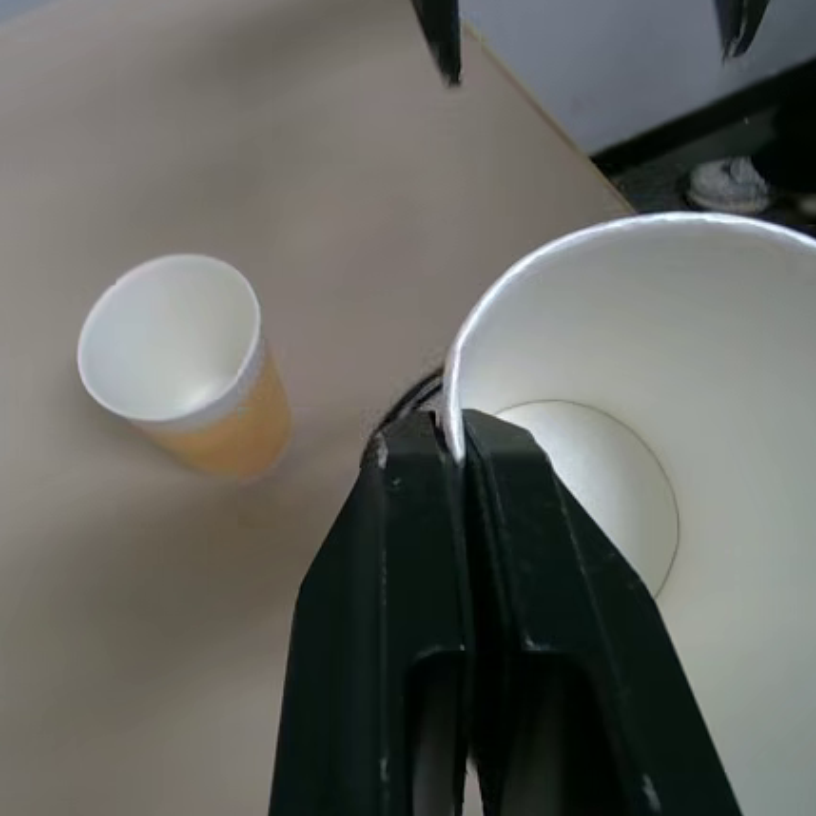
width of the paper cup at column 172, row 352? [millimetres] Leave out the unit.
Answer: 66
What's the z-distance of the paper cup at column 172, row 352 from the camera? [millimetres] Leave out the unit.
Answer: 300
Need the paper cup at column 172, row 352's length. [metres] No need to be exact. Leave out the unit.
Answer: 0.09
